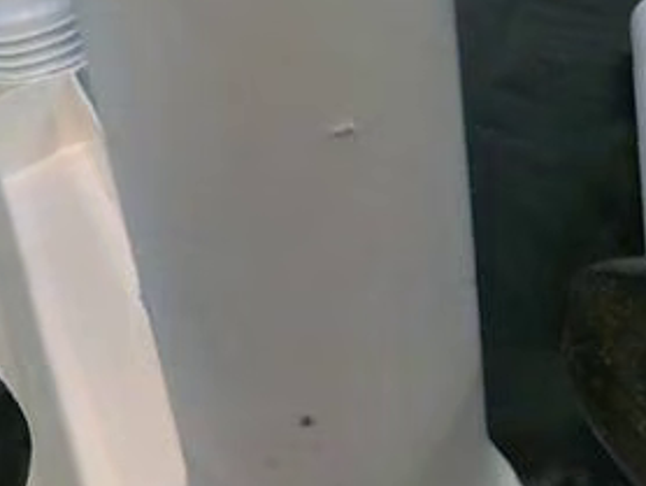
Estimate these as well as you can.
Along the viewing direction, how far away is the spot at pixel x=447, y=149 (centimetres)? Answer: 8.6 cm.
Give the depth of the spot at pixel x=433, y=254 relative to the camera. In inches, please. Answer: 3.4 in.
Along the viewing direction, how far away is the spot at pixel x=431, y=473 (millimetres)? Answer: 96 mm.
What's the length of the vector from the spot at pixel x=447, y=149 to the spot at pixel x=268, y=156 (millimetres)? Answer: 17 mm.
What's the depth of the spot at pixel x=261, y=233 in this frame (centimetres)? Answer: 8.2 cm.
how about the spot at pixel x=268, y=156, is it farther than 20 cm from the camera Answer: No.
